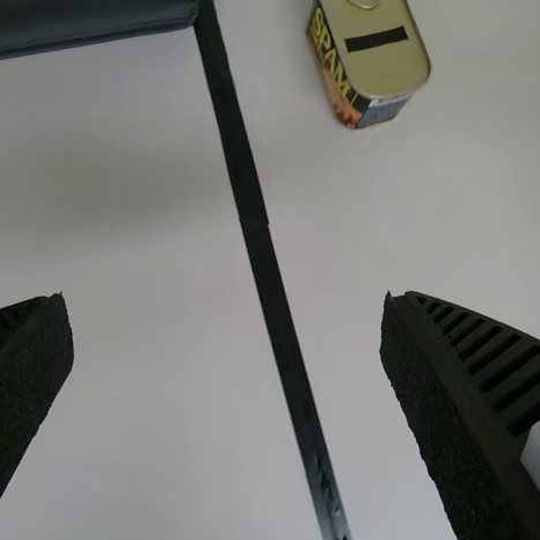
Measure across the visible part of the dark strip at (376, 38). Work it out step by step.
Real size ≈ 4.0 cm
Endpoints: (347, 46), (406, 32)
Size in pixels = √((406 - 347)² + (46 - 32)²) = 61 px
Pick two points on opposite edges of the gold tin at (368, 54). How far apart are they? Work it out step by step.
Real size ≈ 6.7 cm
Endpoints: (321, 70), (421, 38)
Size in pixels = √((421 - 321)² + (70 - 38)²) = 105 px
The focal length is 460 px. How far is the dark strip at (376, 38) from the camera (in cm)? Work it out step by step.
Depth = focal length × real size / size in pixels = 460 × 4.0 / 61 = 30.2 cm
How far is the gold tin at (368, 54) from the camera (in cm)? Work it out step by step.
Depth = focal length × real size / size in pixels = 460 × 6.7 / 105 = 29.4 cm
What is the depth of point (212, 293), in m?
0.306
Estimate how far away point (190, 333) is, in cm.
30.1
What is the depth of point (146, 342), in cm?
29.8
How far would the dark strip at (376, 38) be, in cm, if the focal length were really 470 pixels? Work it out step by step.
Depth = focal length × real size / size in pixels = 470 × 4.0 / 61 = 30.8 cm
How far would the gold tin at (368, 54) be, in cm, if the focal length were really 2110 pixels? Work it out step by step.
Depth = focal length × real size / size in pixels = 2110 × 6.7 / 105 = 134.6 cm
